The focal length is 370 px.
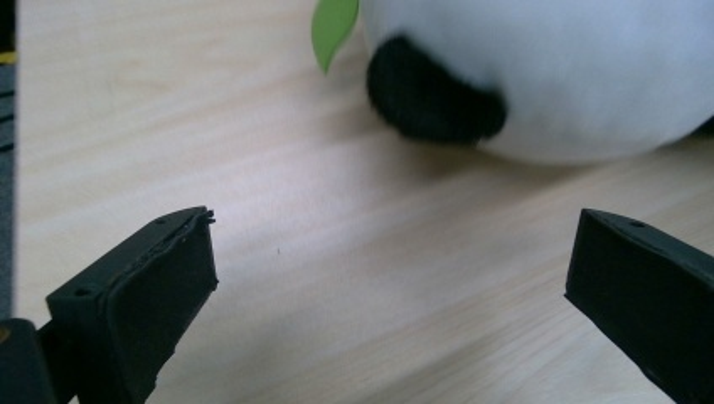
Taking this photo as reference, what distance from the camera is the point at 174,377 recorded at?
0.109 meters

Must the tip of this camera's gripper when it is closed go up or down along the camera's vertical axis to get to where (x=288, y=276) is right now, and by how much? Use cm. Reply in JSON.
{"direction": "down", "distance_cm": 1.9}

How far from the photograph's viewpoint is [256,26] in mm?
182

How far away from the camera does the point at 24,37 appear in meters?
0.171

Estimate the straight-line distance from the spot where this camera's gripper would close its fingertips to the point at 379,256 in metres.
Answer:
0.021

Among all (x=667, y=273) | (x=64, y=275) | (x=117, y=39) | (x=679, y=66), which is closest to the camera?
(x=667, y=273)

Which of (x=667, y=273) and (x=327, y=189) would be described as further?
(x=327, y=189)

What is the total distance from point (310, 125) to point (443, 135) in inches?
2.82

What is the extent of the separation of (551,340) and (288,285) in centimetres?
8.9

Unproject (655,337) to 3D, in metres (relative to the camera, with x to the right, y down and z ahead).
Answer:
(0.055, 0.025, 0.066)

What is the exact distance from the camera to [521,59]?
0.091 m

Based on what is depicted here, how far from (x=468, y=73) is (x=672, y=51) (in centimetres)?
4.6

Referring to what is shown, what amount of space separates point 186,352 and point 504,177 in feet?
0.429

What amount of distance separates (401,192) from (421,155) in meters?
0.020

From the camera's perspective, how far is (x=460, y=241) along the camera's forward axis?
13.3cm

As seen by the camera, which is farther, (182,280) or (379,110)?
(379,110)

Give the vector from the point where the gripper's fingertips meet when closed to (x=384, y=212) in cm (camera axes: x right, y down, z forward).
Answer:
(0.0, -0.2, 2.5)

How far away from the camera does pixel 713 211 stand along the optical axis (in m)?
0.143

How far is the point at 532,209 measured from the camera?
14.1 centimetres

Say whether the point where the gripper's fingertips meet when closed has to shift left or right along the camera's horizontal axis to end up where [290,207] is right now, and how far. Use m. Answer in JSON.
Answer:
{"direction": "left", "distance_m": 0.035}

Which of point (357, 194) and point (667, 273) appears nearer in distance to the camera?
point (667, 273)

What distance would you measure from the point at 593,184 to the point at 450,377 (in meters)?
0.098

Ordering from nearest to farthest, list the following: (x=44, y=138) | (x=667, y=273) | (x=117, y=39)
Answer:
(x=667, y=273), (x=44, y=138), (x=117, y=39)

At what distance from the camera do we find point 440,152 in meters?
0.151

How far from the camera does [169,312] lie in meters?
0.070

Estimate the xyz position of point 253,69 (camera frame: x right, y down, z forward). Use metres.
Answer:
(-0.047, -0.061, 0.169)

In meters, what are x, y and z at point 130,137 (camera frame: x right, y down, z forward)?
(-0.092, -0.026, 0.149)
